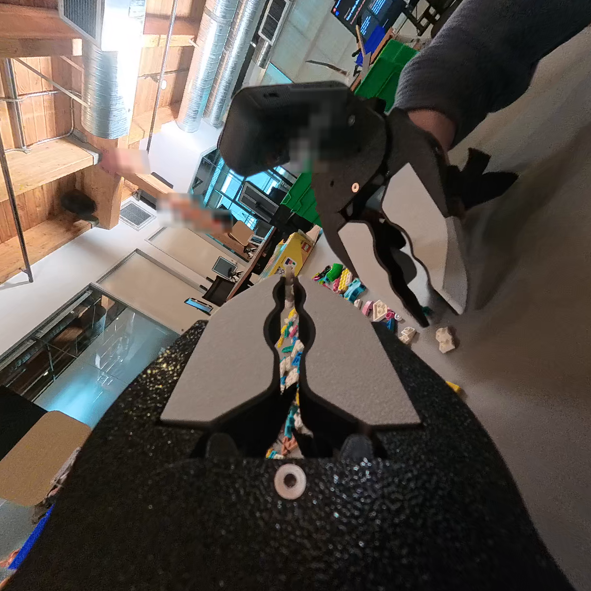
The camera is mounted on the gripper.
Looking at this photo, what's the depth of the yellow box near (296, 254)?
26.0 inches
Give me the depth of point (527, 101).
9.7 inches
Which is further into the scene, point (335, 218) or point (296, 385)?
point (296, 385)
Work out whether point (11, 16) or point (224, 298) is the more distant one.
point (224, 298)
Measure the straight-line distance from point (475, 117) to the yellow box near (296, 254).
19.2 inches
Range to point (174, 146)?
178.3 inches
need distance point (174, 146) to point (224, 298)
114.0 inches
